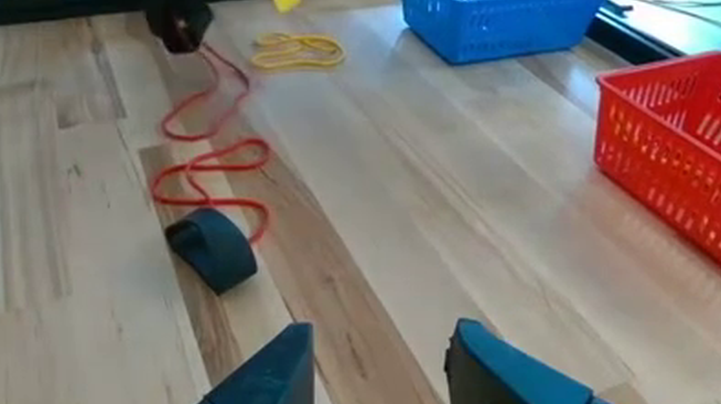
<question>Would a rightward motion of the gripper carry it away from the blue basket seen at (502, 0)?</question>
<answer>No.</answer>
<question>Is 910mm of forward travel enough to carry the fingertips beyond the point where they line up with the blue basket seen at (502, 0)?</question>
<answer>Yes.</answer>
